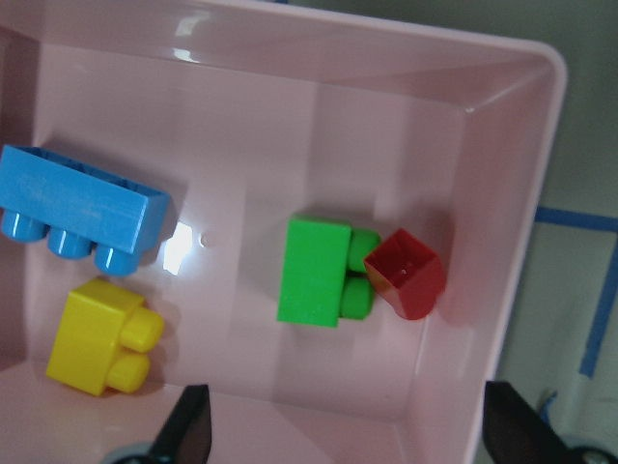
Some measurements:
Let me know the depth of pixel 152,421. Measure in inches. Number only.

11.2

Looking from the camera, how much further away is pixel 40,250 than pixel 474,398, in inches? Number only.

4.0

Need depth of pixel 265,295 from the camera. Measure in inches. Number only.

12.0

